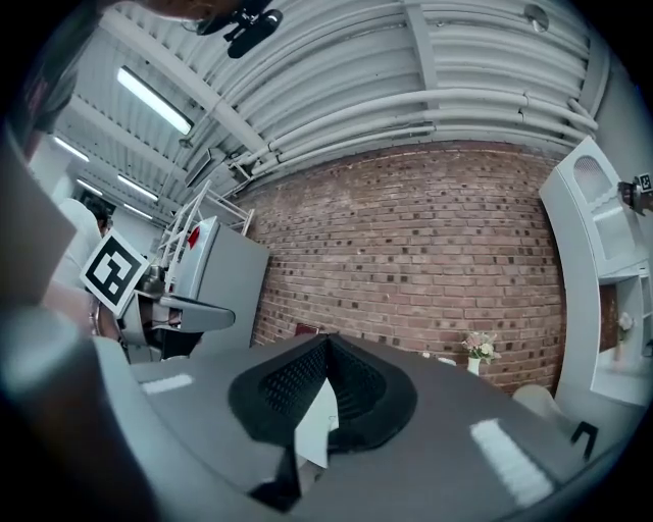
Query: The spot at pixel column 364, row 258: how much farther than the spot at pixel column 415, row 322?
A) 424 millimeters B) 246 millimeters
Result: B)
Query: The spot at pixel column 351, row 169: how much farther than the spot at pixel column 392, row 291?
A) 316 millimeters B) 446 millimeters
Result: B)
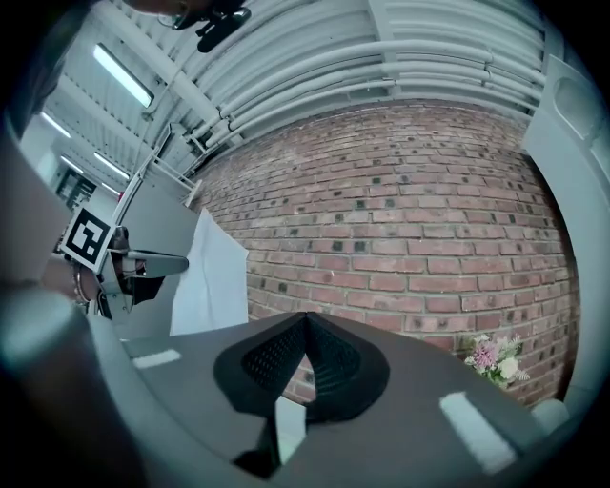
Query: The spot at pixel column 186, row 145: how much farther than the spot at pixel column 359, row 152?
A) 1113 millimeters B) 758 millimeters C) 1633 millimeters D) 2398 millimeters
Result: B)
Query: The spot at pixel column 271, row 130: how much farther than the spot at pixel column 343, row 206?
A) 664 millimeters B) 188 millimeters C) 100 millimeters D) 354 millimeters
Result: A)
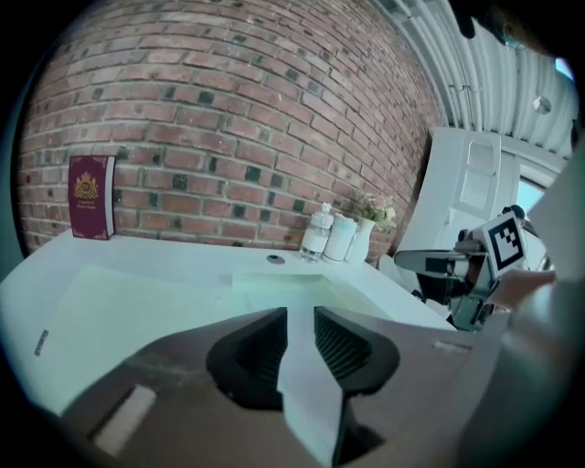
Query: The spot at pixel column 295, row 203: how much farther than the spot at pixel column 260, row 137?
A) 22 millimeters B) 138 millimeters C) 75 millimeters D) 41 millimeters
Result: B)
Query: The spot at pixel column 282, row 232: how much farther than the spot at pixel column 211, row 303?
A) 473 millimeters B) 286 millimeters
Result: B)
